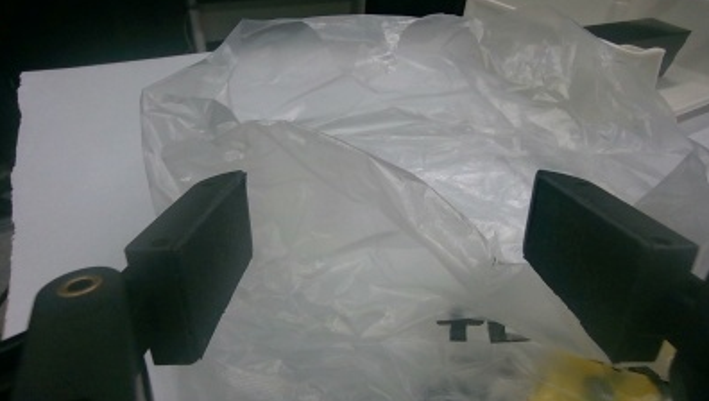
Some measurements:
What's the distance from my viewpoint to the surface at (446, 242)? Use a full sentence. The range from the camera to the surface at (446, 242) is 0.115 m.
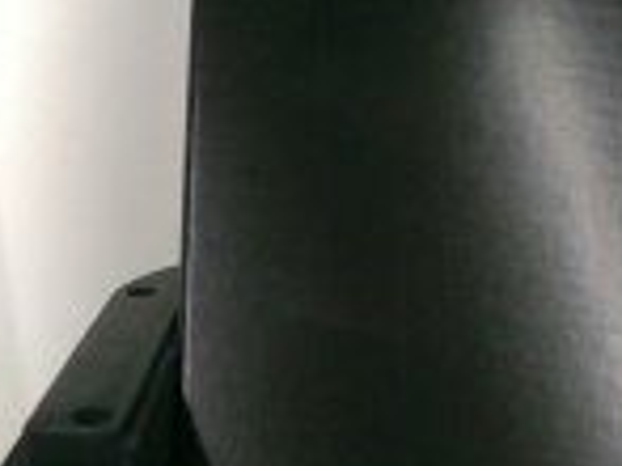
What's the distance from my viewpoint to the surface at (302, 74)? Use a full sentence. The range from the camera to the surface at (302, 74) is 0.087 m.
